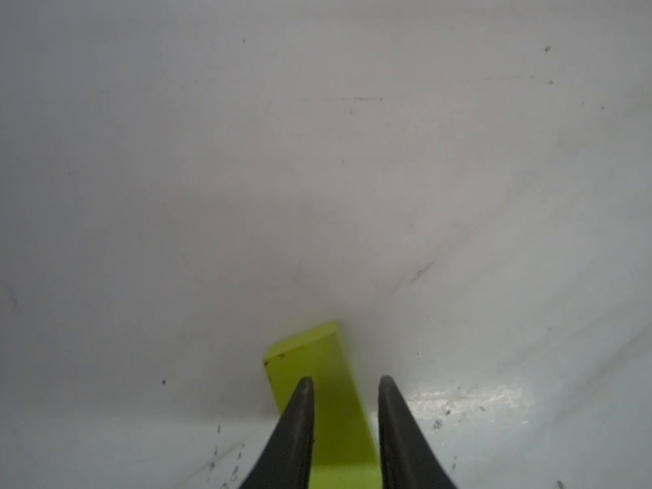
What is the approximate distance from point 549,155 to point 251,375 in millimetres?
154

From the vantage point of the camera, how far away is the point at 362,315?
11.6 centimetres

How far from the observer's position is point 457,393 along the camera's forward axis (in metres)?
0.11

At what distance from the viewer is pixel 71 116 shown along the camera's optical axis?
12.2 cm

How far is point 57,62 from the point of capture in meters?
0.12

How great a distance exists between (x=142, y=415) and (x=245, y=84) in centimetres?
13.6

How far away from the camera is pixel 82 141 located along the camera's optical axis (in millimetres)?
122

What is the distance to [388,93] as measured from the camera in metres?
0.11

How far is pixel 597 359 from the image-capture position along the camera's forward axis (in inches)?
4.31

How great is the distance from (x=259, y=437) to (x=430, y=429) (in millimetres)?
73

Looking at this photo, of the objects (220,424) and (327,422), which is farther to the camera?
(220,424)

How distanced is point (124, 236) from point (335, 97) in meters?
0.10

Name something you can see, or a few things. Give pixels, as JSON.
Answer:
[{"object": "lime-green block", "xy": [319, 351]}]

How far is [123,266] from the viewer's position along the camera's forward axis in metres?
0.12

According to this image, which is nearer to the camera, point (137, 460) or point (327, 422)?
point (327, 422)

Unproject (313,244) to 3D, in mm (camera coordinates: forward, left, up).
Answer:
(117, 5, 0)

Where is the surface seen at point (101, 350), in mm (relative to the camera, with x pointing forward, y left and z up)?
(123, 93, -41)
